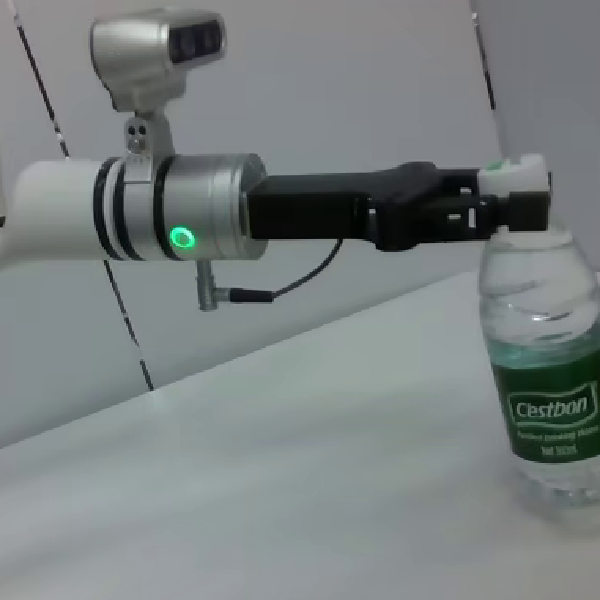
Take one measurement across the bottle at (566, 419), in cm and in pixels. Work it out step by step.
Real size ~ 15.4 cm
Opposite edges: (524, 234), (591, 524)
Apparent size = sqrt((591 - 524)**2 + (524 - 234)**2) = 298 px
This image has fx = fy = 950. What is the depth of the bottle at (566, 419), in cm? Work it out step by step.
Distance from the camera = focal length * real size / apparent size = 950 * 15.4 / 298 = 49.1 cm
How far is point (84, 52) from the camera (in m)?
0.82
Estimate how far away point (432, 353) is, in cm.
75.0
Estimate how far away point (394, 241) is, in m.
0.47
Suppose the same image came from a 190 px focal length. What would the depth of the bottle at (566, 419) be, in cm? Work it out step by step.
Distance from the camera = focal length * real size / apparent size = 190 * 15.4 / 298 = 9.8 cm
